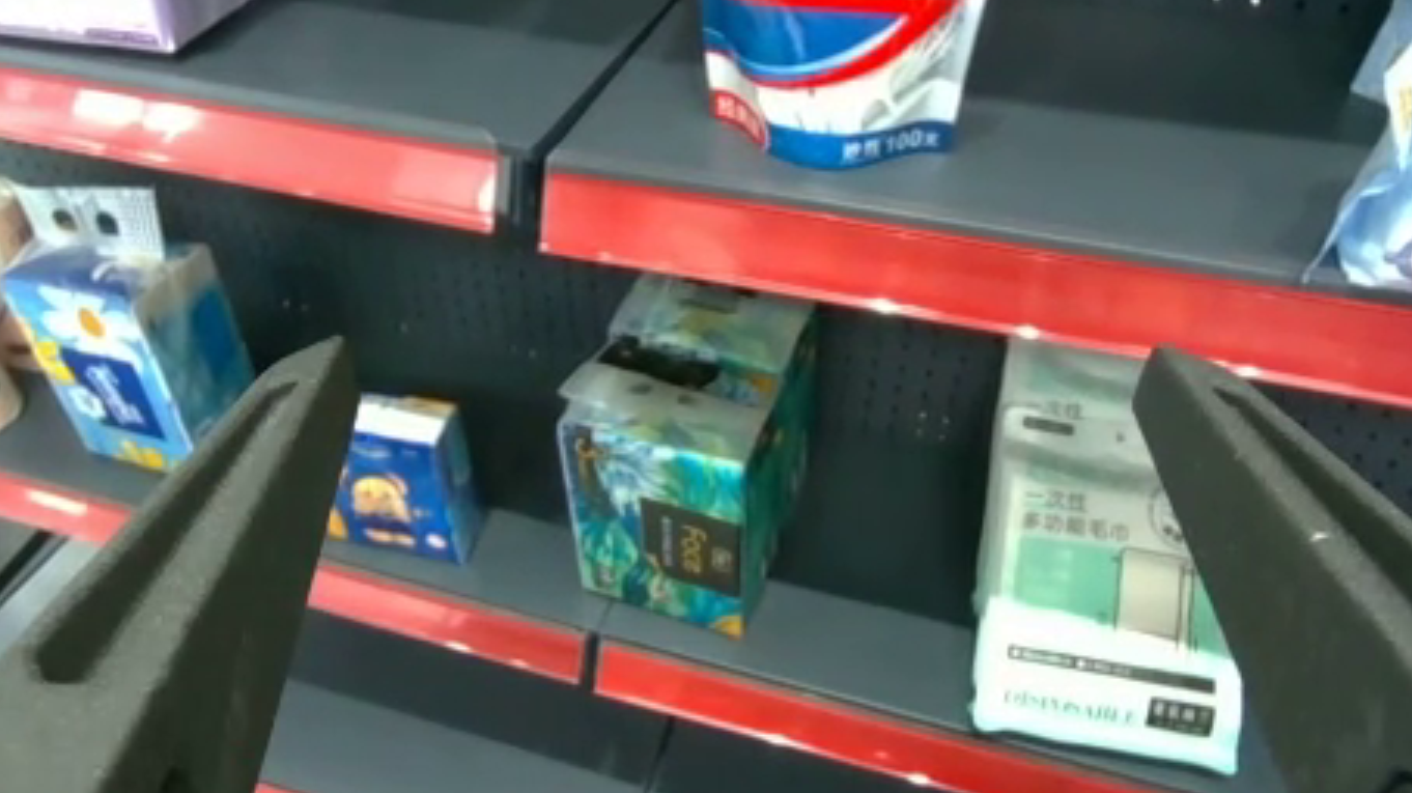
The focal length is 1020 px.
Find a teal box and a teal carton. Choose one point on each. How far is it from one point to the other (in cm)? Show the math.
Teal box: at (129, 321), depth ≈ 72.0 cm
Teal carton: at (405, 508), depth ≈ 74.5 cm
Offset in the image plane ≈ 23.3 cm
Depth offset = 74.5 - 72.0 = 2.5 cm
Straight-line distance = sqrt(offset in the image plane^2 + depth offset^2) = sqrt(23.3^2 + 2.5^2) = 23.4 cm
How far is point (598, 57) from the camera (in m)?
0.572
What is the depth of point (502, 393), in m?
0.903
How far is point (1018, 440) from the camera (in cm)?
73.4
